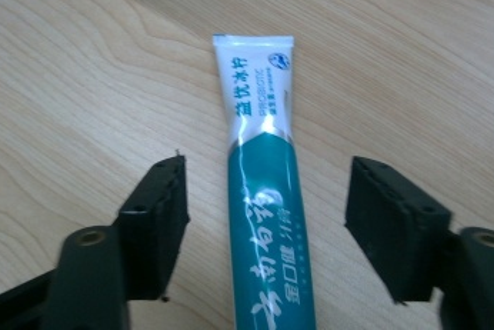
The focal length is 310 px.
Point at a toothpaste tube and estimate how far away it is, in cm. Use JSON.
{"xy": [269, 243], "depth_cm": 12.5}
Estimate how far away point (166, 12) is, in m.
0.193
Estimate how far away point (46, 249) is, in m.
0.143
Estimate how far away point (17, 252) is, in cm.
14.3
